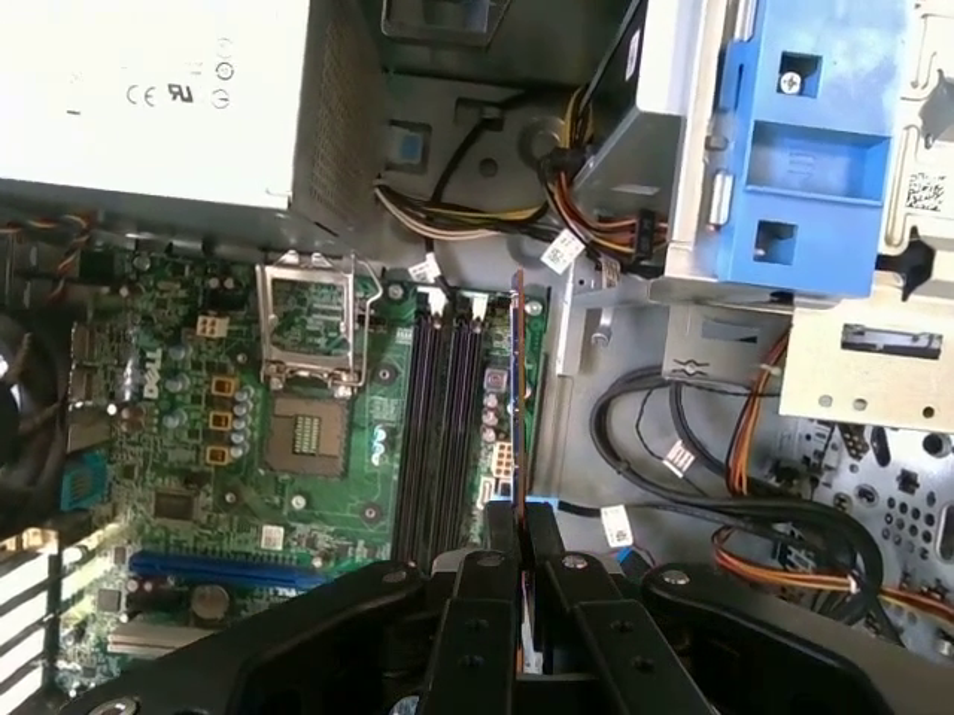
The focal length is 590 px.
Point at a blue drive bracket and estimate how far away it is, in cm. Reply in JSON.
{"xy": [810, 90], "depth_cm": 15.3}
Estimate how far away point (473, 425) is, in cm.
30.5
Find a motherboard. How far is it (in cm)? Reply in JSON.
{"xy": [260, 484], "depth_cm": 31.1}
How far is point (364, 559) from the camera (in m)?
0.32
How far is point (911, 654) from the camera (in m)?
0.08
